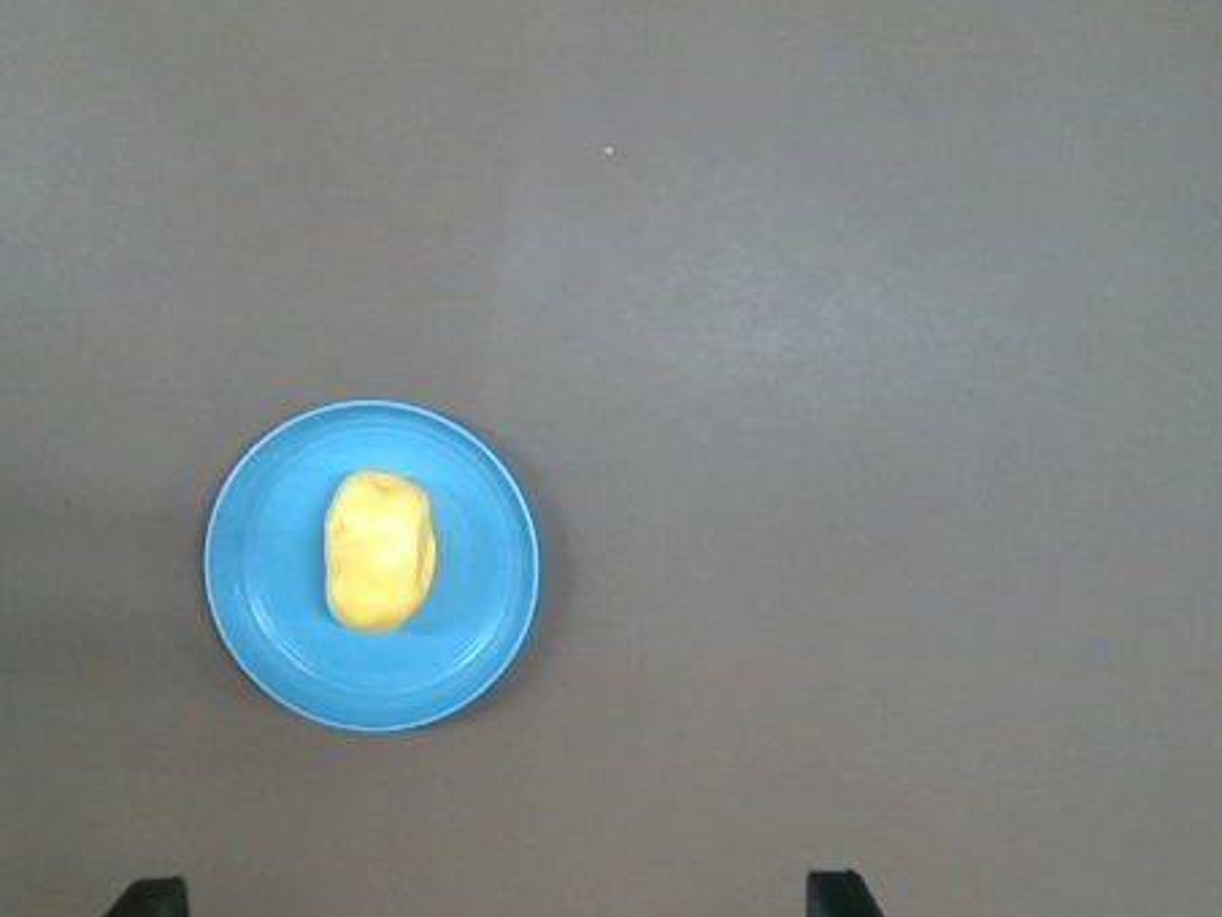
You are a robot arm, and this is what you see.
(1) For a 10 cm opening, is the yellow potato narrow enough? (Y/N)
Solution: Y
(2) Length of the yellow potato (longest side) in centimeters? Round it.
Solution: Roughly 9 cm
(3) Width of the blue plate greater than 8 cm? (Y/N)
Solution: Y
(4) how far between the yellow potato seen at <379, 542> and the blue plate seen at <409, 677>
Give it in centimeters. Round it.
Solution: Roughly 10 cm
